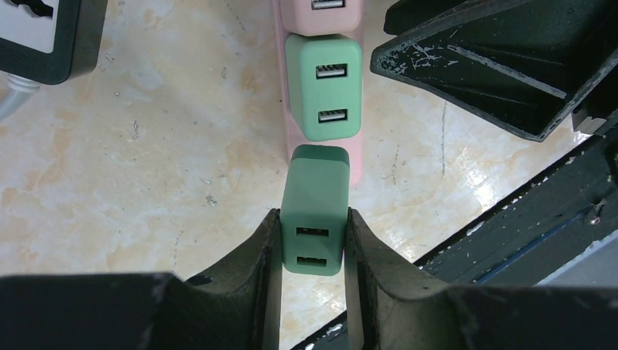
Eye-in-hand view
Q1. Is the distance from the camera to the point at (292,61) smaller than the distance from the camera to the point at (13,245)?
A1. Yes.

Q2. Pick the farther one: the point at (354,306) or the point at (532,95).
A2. The point at (532,95).

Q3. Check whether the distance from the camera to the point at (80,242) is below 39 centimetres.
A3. Yes.

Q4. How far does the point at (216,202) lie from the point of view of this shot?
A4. About 22.4 centimetres.

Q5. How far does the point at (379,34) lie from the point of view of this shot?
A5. About 19.4 centimetres.

